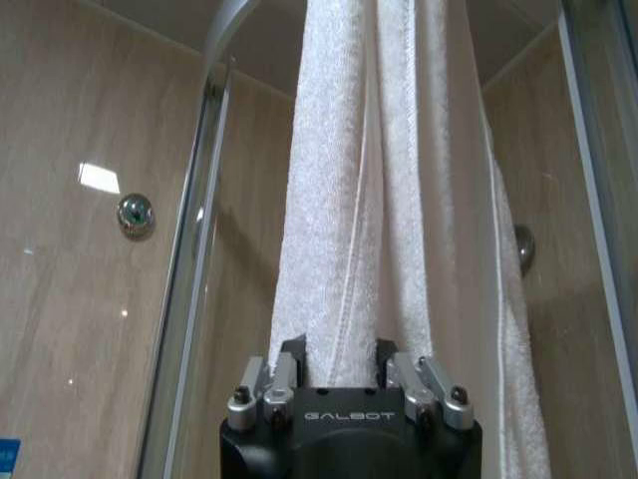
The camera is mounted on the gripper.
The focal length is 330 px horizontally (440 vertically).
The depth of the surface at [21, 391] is 0.738 m.
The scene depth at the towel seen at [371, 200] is 0.201 m.
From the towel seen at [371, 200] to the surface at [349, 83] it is 0.059 m.
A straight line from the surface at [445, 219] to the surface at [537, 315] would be 0.747 m long.
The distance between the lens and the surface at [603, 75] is 0.395 m.
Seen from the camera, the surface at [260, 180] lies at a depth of 1.038 m.
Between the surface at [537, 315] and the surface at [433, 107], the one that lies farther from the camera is the surface at [537, 315].
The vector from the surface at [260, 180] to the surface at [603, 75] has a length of 0.839 m.
